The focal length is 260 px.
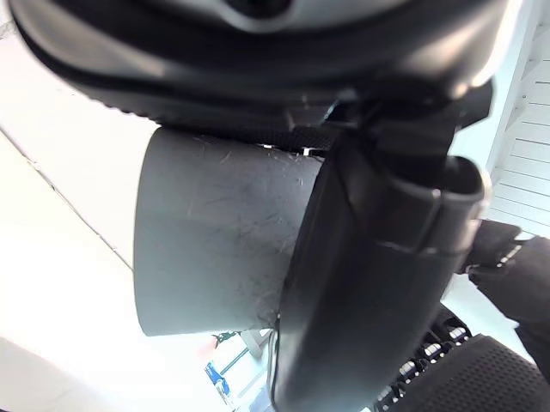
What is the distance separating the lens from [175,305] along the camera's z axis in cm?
7.7

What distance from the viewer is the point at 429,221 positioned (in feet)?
0.160

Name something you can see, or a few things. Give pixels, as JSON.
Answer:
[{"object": "cup", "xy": [214, 250]}]

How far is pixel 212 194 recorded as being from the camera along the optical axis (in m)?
0.074

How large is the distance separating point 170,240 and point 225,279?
0.019m

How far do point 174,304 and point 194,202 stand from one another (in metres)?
0.031

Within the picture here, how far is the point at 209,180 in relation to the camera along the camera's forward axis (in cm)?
7.4

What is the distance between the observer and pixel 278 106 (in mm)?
51

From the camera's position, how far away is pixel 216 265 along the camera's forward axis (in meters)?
0.076

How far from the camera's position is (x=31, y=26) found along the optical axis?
0.043m

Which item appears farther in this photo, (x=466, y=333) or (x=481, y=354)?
(x=466, y=333)

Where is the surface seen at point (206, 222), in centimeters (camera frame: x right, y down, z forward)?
(-2.3, 0.2, 7.4)

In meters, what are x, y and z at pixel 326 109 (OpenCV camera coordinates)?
(0.008, -0.021, 0.051)

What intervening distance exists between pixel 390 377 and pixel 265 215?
0.182ft

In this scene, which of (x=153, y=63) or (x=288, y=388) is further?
(x=288, y=388)

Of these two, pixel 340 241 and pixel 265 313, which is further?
pixel 265 313

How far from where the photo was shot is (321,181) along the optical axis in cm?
6.1

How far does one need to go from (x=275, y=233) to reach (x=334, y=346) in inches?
1.31
